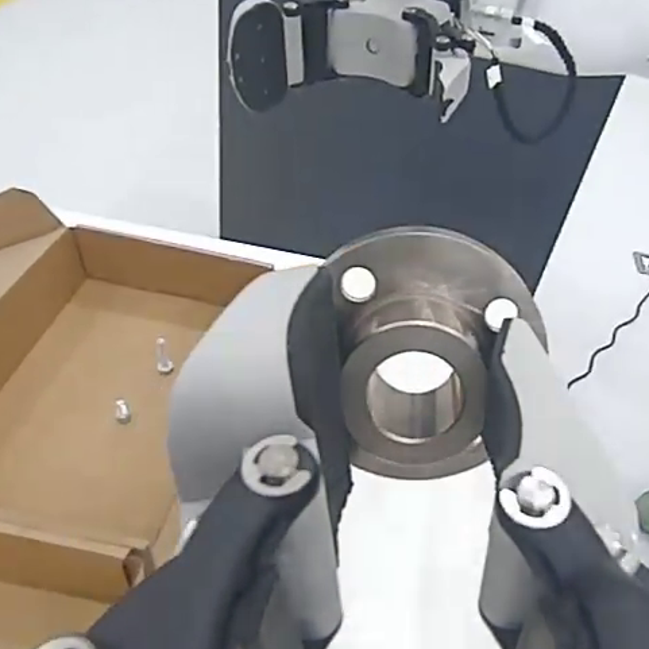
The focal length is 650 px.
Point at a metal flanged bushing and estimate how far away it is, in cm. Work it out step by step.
Pixel: (418, 331)
Endpoints: (428, 228), (453, 473)
Size in the image = √((453 − 428)² + (473 − 228)²) = 246 px
Real size ≈ 5.2 cm
Distance from the camera = focal length × real size ÷ size in the image = 650 × 5.2 ÷ 246 = 13.7 cm
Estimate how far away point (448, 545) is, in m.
0.543
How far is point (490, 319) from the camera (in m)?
0.129
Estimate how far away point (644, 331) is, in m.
1.940
